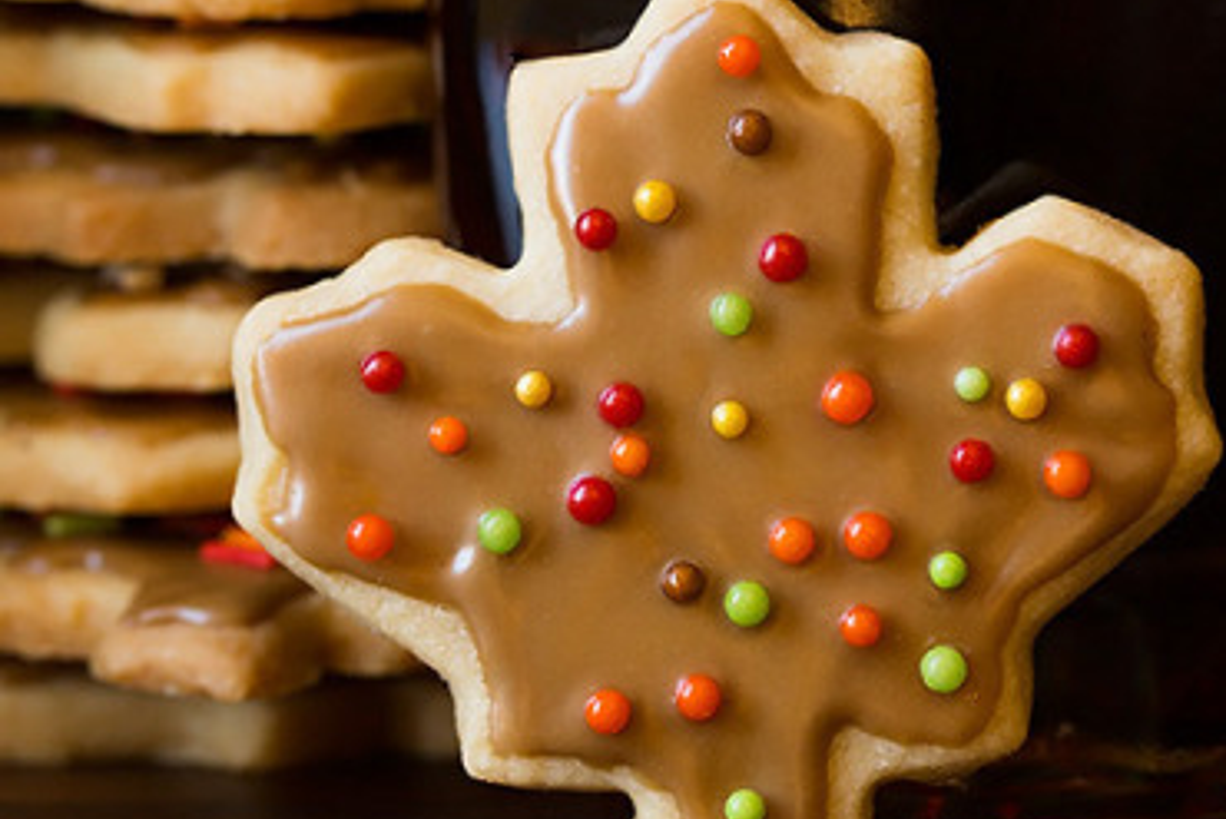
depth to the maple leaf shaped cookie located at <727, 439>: 45.9 centimeters.
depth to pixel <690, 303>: 46.0 centimeters.
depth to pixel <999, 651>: 45.9 centimeters.
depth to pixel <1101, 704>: 48.6 centimeters.
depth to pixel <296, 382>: 46.1 centimeters.
